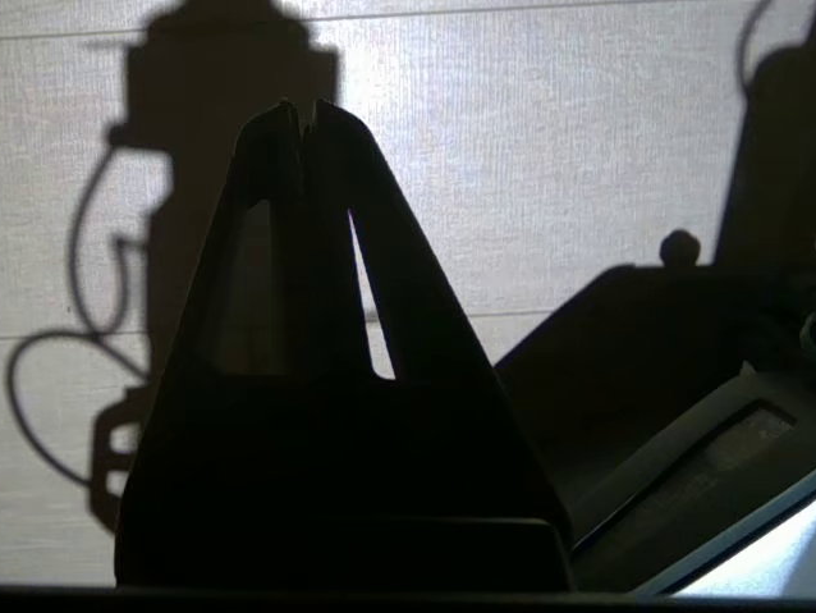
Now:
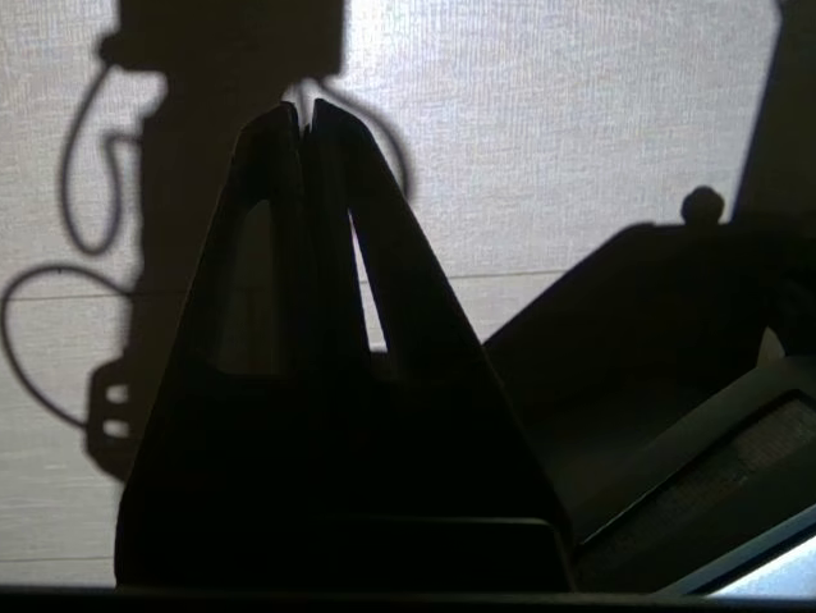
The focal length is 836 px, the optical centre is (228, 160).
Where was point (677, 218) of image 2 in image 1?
[656, 260]
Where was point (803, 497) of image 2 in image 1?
[767, 492]
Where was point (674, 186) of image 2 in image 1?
[652, 229]
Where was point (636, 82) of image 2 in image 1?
[611, 130]
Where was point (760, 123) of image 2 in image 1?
[729, 169]
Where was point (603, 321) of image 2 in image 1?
[590, 361]
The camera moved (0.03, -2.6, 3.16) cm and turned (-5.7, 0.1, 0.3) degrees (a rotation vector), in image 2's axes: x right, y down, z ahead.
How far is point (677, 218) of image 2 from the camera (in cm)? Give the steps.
In image 1: (656, 260)
Lens distortion: small
With the camera's turn undone = (656, 260) rotated by (5.7, -0.1, -0.3) degrees = (652, 174)
Disparity in y = 174 − 218 = -44 px
Pixels from centre = 174 − 160 = 14 px
Depth = (focal length × move down − pixels from centre × move ahead) / disparity = (836 × (-2.6) − 14 × 3.16) / (-44) = (-2173.6 − 44.24) / (-44) = -2217.84 / (-44) = 50.4 cm
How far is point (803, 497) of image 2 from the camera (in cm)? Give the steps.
In image 1: (767, 492)
Lens distortion: small
With the camera's turn undone = (767, 492) rotated by (5.7, -0.1, -0.3) degrees = (749, 396)
Disparity in y = 396 − 497 = -101 px
Pixels from centre = 396 − 160 = 236 px
Depth = (focal length × move down − pixels from centre × move ahead) / disparity = (836 × (-2.6) − 236 × 3.16) / (-101) = (-2173.6 − 745.76) / (-101) = -2919.36 / (-101) = 28.9 cm
